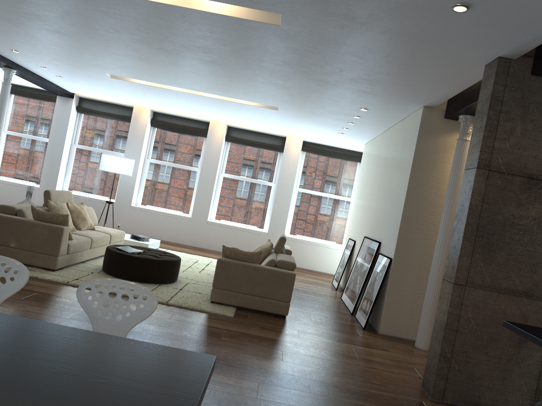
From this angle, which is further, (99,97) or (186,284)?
(99,97)

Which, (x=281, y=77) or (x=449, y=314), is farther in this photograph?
(x=281, y=77)

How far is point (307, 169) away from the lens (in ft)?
37.5

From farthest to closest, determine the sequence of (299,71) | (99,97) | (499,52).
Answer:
(99,97), (299,71), (499,52)

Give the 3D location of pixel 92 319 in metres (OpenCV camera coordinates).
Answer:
(-0.93, 0.61, 2.46)

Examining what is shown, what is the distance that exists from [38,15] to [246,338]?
4.34m

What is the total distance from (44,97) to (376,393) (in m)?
10.6

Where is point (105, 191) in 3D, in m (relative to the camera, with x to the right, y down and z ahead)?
(-4.04, -0.28, 11.44)

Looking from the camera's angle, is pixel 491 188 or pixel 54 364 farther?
pixel 491 188

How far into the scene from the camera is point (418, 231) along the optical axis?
19.8 feet

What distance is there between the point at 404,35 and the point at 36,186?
9857 millimetres

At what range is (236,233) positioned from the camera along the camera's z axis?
11.1m

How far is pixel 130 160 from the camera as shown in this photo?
10.1 meters

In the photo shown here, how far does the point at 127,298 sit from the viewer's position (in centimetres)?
538

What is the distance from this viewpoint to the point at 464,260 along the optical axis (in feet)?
13.1

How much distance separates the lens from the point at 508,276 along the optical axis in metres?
3.99

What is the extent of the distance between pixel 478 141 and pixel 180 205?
27.5ft

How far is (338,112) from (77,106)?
7.02 meters

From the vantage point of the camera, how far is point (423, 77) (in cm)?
492

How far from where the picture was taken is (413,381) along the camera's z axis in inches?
175

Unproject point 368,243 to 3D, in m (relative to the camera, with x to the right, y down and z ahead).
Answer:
(1.57, 0.66, 7.60)

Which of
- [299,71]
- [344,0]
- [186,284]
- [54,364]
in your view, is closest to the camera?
[54,364]

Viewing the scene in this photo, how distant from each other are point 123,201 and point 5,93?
135 inches
